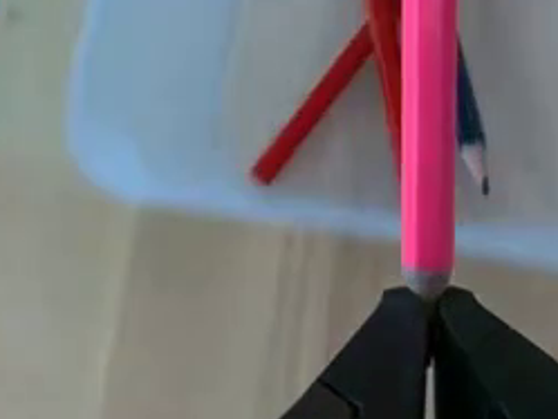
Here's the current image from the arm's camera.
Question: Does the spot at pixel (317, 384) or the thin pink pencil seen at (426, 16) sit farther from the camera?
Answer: thin pink pencil seen at (426, 16)

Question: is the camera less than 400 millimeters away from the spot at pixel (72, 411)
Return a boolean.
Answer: True

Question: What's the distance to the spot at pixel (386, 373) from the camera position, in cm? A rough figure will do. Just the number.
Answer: 7

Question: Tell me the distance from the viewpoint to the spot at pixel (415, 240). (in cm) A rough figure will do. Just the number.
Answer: 10

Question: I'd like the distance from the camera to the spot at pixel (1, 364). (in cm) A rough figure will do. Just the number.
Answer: 24

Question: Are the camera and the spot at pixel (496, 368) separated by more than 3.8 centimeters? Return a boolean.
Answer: True

